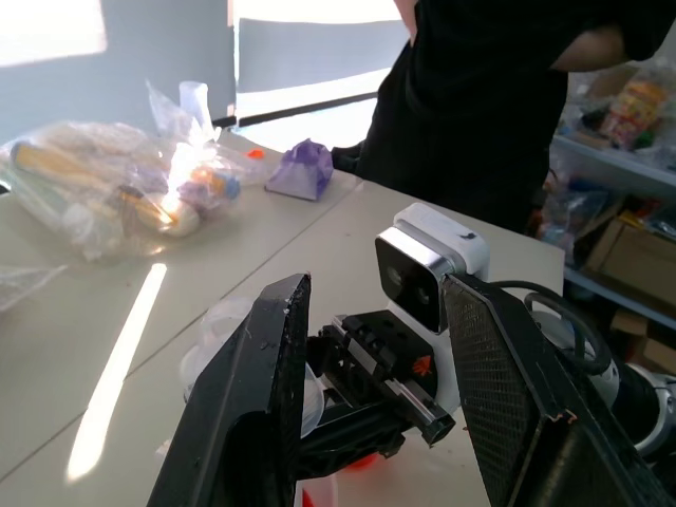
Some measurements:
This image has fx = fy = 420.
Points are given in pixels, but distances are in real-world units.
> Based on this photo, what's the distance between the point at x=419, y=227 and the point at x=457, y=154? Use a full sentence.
The distance separating the point at x=419, y=227 and the point at x=457, y=154 is roughly 27.3 in.
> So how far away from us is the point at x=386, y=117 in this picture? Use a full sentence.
The picture puts the point at x=386, y=117 at a depth of 34.0 in.
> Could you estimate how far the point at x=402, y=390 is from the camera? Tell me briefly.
The depth at the point at x=402, y=390 is 7.4 in.
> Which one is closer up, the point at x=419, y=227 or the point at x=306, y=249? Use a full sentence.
Of the point at x=419, y=227 and the point at x=306, y=249, the lower depth value goes to the point at x=419, y=227.
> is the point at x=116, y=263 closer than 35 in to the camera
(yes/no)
yes
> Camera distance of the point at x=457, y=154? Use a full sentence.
The camera sees the point at x=457, y=154 at a depth of 32.5 in.
